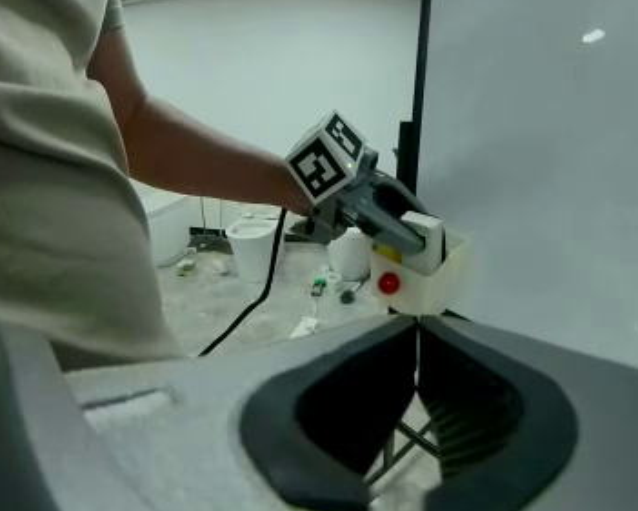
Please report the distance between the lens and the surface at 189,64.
Approximately 231.1 centimeters
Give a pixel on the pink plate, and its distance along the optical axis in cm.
Pink plate not found
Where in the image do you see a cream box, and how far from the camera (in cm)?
420,284, 34.6 centimeters
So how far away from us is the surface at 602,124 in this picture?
Approximately 16.3 centimeters
